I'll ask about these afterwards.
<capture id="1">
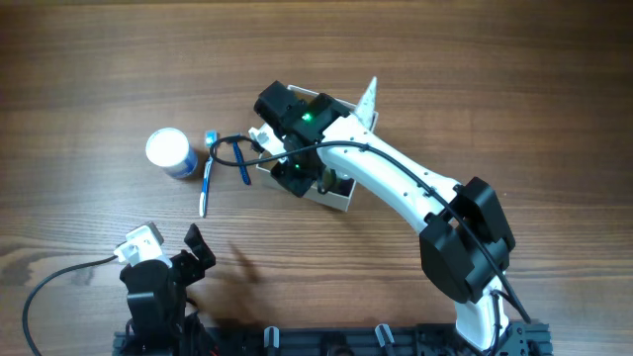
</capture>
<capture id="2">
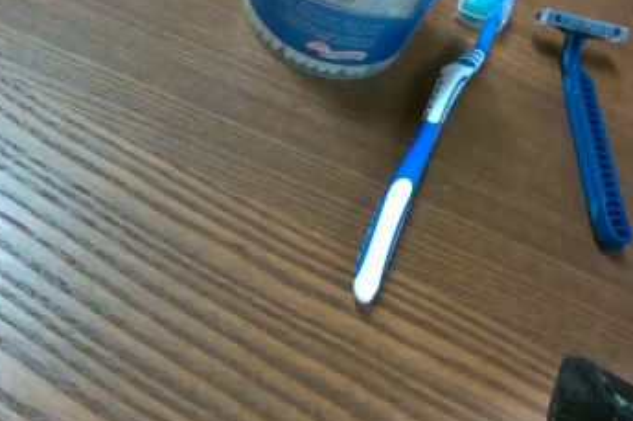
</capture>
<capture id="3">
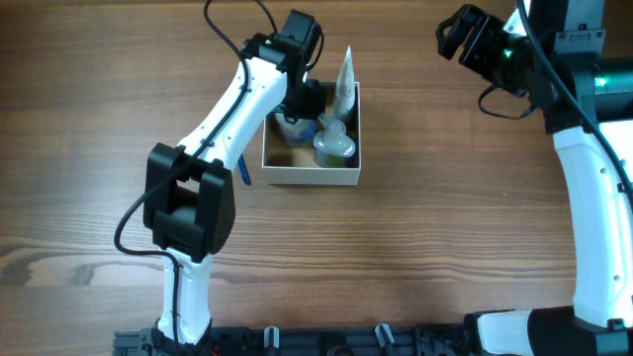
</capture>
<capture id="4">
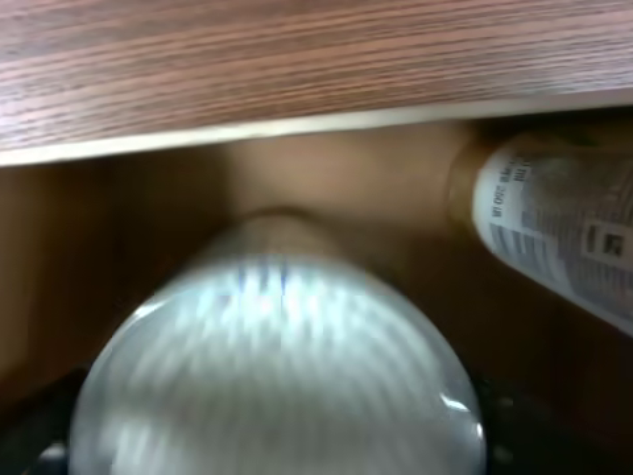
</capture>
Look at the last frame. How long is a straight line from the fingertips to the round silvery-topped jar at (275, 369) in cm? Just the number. 2.8
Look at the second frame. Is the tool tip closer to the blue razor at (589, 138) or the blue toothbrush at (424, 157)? blue toothbrush
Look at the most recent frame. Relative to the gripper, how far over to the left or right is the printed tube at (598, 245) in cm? right 7.0
